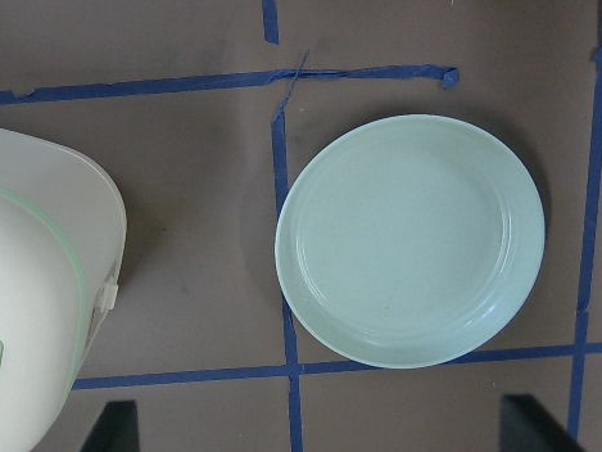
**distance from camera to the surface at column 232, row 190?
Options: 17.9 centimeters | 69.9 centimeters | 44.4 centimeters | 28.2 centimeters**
44.4 centimeters

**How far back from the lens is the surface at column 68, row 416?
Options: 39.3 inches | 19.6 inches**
19.6 inches

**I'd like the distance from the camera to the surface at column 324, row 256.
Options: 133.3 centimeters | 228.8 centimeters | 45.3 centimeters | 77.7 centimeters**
45.3 centimeters

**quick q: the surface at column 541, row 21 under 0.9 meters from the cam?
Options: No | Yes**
Yes

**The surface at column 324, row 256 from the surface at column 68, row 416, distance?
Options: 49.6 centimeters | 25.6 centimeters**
25.6 centimeters

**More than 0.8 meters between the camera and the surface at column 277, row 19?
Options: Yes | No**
No

